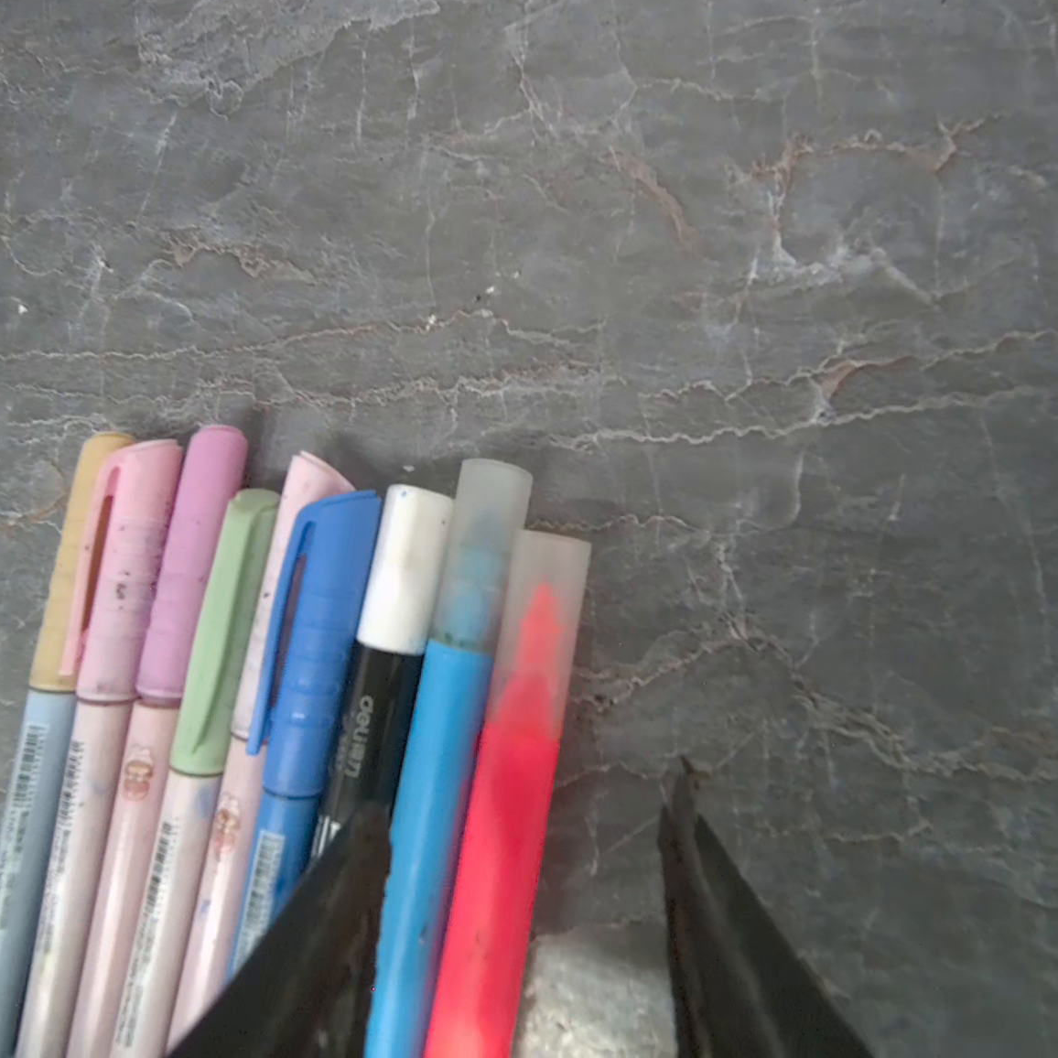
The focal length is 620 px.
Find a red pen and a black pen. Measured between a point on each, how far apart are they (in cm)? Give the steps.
Red pen: pixel (479, 987), depth ≈ 11.3 cm
Black pen: pixel (417, 511), depth ≈ 12.8 cm
Offset in the image plane ≈ 8.2 cm
Depth offset = 12.8 - 11.3 = 1.5 cm
Distance = sqrt(offset in the image plane^2 + depth offset^2) = sqrt(8.2^2 + 1.5^2) = 8.3 cm
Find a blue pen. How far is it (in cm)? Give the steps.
Position in the image: (326, 567)
Opposite edges: (252, 721), (335, 737)
Apparent size = sqrt((335 - 252)^2 + (737 - 721)^2) = 85 px
True size ≈ 1.8 cm
Depth = focal length * true size / apparent size = 620 * 1.8 / 85 = 13.1 cm
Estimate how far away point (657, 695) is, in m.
0.126
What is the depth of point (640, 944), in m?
0.119
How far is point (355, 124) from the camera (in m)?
0.169
